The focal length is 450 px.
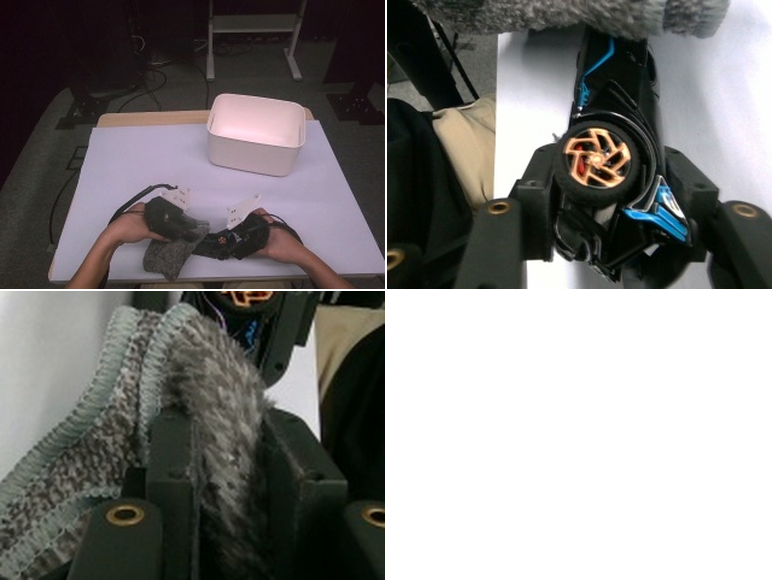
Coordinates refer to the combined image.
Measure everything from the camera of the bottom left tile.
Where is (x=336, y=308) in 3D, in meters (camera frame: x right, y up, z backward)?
(0.119, 0.105, -0.371)

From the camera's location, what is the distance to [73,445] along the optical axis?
118mm

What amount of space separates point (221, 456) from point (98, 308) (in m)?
0.13

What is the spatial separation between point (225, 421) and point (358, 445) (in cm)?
23.5

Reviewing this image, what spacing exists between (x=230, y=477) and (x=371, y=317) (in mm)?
337

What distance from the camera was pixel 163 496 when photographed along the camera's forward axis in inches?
3.02

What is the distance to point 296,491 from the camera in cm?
7.6

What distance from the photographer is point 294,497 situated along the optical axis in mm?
78

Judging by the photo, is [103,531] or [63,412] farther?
[63,412]

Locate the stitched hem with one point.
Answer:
(57,445)

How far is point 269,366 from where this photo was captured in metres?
0.16

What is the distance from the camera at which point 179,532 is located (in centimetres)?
7.8

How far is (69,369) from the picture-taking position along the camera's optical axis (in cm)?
18.9

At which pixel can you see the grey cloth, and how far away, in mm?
(217,404), 97 mm

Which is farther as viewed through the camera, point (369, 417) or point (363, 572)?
point (369, 417)

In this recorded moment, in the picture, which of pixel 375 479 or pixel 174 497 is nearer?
pixel 174 497

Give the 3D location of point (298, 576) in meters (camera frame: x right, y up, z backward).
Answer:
(0.018, -0.024, -0.080)

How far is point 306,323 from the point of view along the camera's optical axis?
0.517ft
